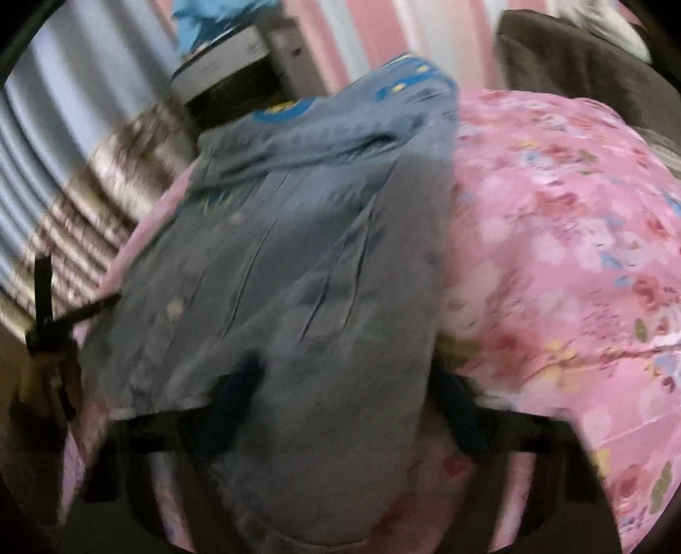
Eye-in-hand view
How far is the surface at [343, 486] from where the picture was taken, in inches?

Depth: 3.0 inches.

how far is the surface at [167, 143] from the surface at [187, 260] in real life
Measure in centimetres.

My estimate is 75.2 centimetres.

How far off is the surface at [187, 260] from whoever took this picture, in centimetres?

Depth: 22.3 centimetres.

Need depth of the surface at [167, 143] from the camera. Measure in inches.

Depth: 25.5 inches.

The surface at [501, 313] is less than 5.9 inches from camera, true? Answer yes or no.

yes

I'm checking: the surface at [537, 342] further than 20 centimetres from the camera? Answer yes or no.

no

